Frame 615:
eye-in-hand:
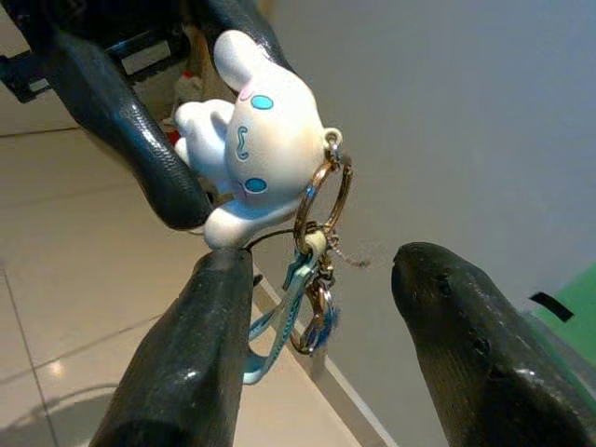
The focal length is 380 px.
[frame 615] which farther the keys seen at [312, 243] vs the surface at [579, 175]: the surface at [579, 175]
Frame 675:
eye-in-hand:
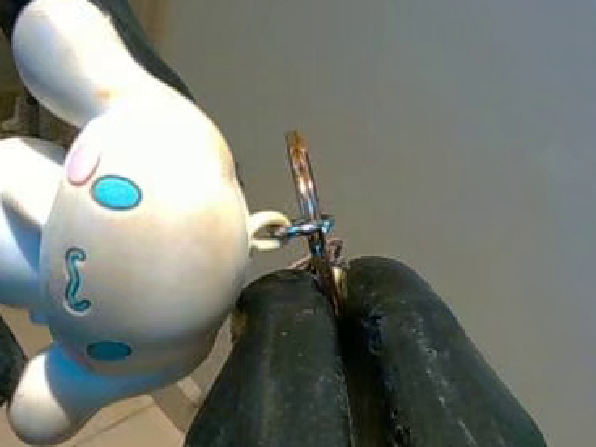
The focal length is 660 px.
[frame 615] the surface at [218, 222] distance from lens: 4 inches
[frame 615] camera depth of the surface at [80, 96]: 4 inches
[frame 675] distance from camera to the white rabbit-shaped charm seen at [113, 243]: 3 inches
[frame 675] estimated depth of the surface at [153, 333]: 3 inches
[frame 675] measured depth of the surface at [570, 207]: 19 inches
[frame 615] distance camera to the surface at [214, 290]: 3 inches
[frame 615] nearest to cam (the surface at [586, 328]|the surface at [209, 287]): the surface at [209, 287]
